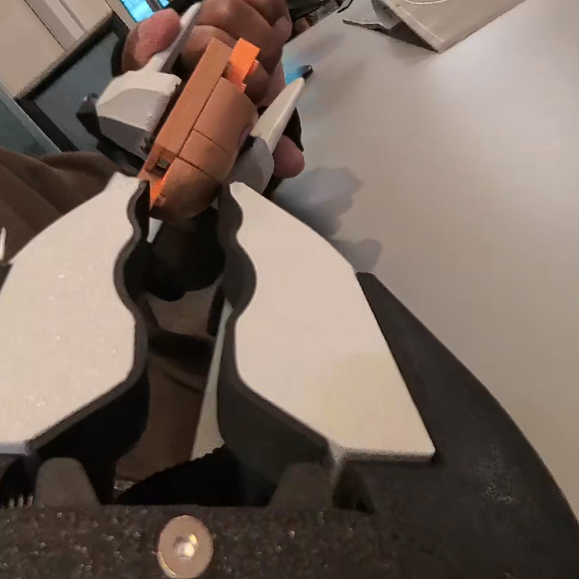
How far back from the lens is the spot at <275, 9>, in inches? About 8.5 inches
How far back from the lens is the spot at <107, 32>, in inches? About 30.0 inches
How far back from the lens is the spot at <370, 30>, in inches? About 22.3 inches
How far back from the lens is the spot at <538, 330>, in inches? About 7.4 inches
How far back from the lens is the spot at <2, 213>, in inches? About 10.9 inches
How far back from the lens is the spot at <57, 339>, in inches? About 2.9 inches
